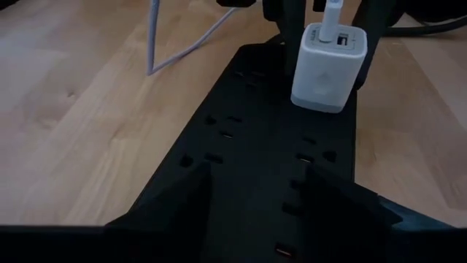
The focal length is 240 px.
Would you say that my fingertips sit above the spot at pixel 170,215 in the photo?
yes
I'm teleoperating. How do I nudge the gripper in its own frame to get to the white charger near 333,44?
right 0.034 m, up 0.057 m and forward 0.018 m
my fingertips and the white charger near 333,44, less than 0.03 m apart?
no
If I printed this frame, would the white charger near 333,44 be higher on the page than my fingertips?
yes
